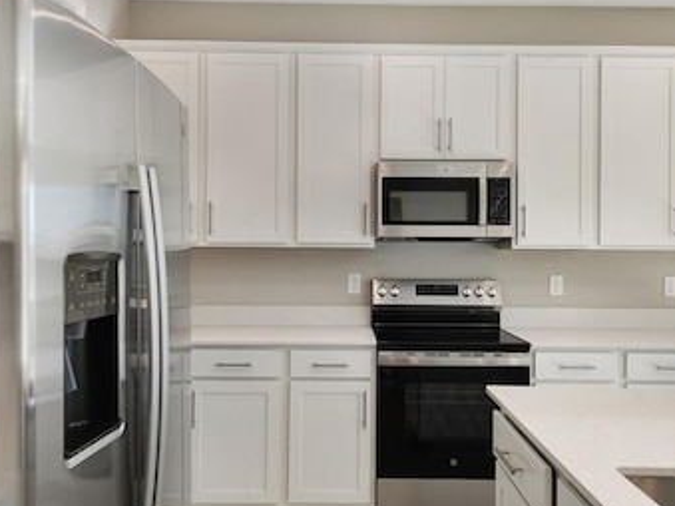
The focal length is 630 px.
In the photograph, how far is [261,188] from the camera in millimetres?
3415

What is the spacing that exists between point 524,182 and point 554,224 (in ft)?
0.92

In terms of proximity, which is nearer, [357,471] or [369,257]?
[357,471]

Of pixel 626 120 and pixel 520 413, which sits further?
pixel 626 120

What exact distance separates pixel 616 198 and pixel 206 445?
2.51 m

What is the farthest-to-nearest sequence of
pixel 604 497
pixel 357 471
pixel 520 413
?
pixel 357 471, pixel 520 413, pixel 604 497

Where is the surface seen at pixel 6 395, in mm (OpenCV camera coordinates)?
(-526, 228, 1015)

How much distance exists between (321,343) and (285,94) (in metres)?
1.35

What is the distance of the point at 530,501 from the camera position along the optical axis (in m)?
1.49

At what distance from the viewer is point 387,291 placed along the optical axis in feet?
11.8

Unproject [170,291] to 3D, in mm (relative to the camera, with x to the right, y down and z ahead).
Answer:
(-429, 102, 1635)

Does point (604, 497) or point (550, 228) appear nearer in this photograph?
point (604, 497)

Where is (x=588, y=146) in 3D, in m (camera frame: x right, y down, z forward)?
(1.36, -0.57, 3.38)

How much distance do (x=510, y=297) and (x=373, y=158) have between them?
1.16 m

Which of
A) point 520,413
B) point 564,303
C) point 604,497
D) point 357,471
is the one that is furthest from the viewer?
point 564,303

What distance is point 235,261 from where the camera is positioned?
3711mm

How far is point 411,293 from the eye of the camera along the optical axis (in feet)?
11.8

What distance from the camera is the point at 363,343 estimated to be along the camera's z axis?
3089 millimetres

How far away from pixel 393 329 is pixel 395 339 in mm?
207

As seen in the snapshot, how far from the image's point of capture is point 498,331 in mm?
3409

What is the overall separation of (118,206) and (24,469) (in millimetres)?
536

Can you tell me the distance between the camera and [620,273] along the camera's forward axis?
3686 millimetres

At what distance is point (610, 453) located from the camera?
4.21 feet
